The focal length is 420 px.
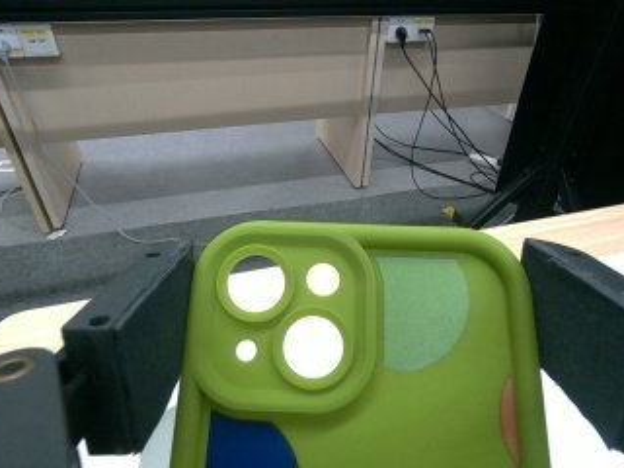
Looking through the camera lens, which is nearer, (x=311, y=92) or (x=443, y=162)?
(x=311, y=92)

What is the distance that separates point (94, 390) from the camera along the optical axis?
0.067 metres

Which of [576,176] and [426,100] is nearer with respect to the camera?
[576,176]

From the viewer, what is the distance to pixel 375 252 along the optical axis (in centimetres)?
9.3

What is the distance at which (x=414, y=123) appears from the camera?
7.479 ft

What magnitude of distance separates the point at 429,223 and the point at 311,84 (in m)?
0.668

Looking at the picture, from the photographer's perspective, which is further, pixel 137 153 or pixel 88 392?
pixel 137 153

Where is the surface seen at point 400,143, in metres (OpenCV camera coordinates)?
(0.444, -0.454, 2.108)

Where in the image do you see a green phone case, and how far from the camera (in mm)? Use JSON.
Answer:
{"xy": [367, 359], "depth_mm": 86}

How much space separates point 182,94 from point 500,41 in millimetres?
1157

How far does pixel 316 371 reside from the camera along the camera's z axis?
0.086 m

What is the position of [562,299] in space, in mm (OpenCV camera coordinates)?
(48, 13, 80)

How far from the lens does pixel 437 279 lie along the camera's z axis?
0.091 m

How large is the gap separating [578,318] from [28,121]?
160.3 centimetres

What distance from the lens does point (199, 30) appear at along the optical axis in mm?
1306

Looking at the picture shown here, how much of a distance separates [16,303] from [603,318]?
1520 millimetres

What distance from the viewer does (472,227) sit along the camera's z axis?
1.420 metres

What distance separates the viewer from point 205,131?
7.323 feet
